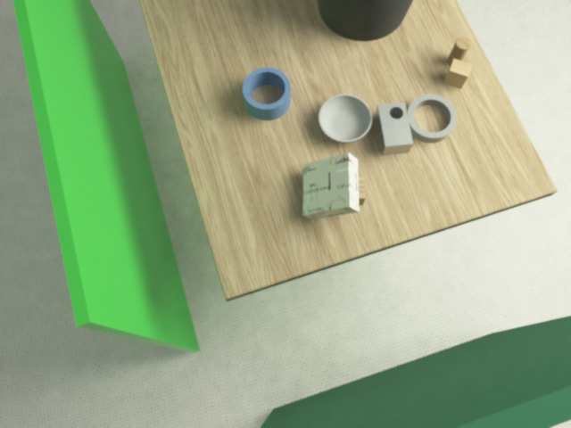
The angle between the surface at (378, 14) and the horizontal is 86 deg.
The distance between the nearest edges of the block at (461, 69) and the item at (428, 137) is 1.9 inches.
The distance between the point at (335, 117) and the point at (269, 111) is 5.5 inches.
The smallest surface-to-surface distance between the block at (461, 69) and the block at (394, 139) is 4.6 inches.
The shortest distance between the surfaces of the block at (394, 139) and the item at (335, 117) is 0.5 inches.
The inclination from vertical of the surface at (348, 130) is 88 deg.
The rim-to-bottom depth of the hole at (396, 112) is 1.2 inches.
